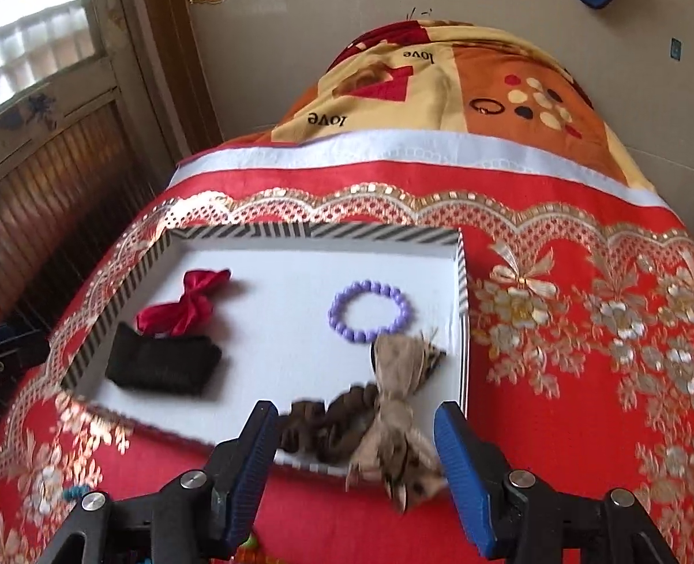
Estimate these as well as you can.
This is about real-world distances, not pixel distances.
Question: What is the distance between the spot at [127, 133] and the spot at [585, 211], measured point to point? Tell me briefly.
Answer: Estimated: 756 mm.

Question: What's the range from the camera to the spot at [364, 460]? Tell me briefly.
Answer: Its depth is about 155 mm.

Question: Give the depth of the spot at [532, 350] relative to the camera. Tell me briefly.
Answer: Approximately 249 mm.

